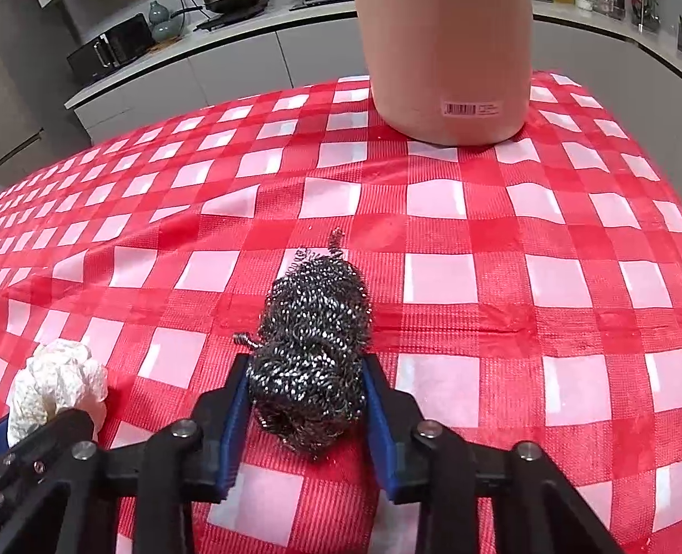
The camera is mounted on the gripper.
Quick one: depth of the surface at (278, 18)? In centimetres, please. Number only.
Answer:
108.4
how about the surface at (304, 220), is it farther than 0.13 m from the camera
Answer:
yep
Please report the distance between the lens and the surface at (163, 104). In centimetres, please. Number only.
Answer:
139.3
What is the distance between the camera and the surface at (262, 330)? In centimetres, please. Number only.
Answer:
11.9
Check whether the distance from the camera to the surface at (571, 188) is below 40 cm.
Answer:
yep
